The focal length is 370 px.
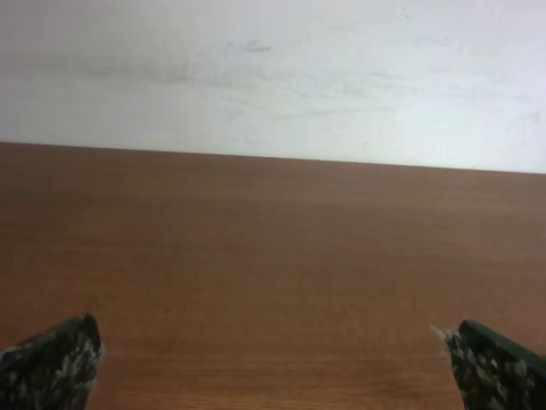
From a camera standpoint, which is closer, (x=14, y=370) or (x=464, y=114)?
(x=14, y=370)

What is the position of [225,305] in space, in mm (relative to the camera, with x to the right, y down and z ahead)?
(-42, 90, 332)

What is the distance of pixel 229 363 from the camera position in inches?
11.03

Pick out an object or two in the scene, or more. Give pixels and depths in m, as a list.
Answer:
- white wall (283, 79): 0.562 m

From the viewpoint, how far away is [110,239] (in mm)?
408

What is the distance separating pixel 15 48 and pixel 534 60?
0.770 meters

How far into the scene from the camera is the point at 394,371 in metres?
0.279

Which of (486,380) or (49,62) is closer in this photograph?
(486,380)

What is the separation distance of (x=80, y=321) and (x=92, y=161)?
549mm

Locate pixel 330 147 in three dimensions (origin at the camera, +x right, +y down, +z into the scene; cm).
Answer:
(9.6, -9.5, 61.3)

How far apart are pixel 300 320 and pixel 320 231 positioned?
0.142m

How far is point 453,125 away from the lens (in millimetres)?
588

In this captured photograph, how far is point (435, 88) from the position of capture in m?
0.560

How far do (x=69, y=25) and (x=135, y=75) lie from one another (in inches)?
4.22

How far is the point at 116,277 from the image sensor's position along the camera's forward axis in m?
0.357

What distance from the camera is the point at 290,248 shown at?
40.8 cm

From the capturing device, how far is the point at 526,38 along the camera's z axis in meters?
0.521

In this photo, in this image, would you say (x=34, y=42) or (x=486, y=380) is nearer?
(x=486, y=380)
